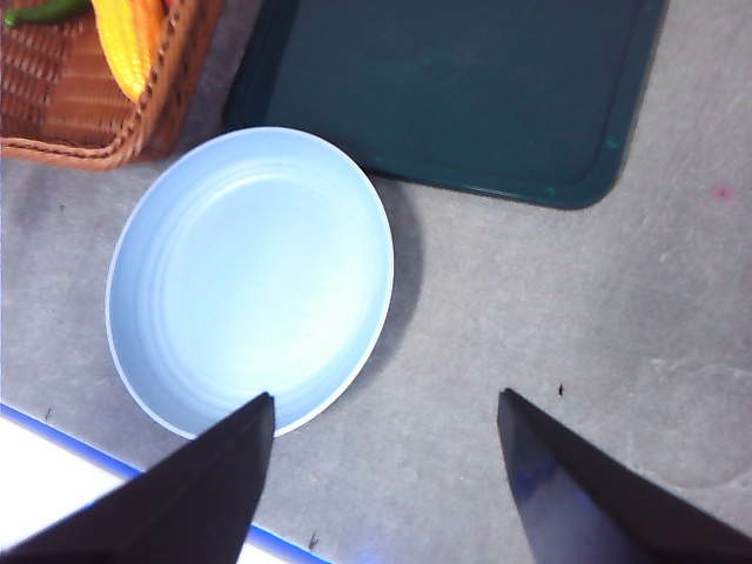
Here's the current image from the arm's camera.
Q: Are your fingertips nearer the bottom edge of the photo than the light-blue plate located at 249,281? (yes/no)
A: Yes.
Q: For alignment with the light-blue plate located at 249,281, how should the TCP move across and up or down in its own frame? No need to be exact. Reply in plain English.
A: To line the gripper up with the light-blue plate located at 249,281 in its own frame, it should move 9 centimeters to the left and 5 centimeters down.
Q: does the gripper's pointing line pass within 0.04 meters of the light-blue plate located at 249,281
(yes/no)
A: No
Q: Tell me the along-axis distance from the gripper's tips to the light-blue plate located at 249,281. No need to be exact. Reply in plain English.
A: Ignoring sideways offset, the light-blue plate located at 249,281 is ahead of the fingertips along the gripper's pointing direction by 22 centimeters.
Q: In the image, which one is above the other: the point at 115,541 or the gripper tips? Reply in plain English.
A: In the image, the gripper tips are above the point at 115,541.
